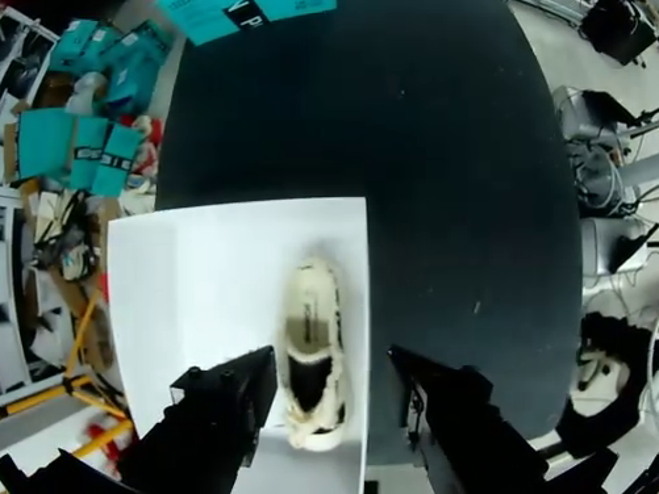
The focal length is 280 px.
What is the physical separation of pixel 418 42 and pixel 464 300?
406mm

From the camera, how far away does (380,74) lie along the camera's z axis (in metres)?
0.354

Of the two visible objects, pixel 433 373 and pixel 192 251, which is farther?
pixel 192 251

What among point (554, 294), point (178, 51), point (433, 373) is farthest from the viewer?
point (178, 51)

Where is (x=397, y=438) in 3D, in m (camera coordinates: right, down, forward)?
(0.101, 0.283, 0.332)

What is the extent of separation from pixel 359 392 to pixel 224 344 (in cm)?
20.7

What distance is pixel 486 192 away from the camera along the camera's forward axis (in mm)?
329

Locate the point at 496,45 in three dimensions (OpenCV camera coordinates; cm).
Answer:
(29.4, -35.9, 32.6)

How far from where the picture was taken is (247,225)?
1.229ft

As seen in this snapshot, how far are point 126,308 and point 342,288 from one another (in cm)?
28.2

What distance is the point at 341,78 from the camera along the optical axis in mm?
363

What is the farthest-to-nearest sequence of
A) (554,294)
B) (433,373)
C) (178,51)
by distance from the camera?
(178,51), (554,294), (433,373)

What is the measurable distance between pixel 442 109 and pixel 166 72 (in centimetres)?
173.0

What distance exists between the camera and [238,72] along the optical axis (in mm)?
389

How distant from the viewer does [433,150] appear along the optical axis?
0.341 m

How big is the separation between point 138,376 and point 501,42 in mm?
782

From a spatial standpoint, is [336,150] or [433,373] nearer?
[433,373]

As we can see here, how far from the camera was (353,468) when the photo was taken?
322mm

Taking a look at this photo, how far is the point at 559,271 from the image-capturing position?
308mm

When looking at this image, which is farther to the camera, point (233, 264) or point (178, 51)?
point (178, 51)

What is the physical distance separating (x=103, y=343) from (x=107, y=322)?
0.145 meters

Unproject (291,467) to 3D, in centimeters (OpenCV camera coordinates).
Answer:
(-5.9, 33.7, 32.5)

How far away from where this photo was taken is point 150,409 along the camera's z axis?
0.281 meters
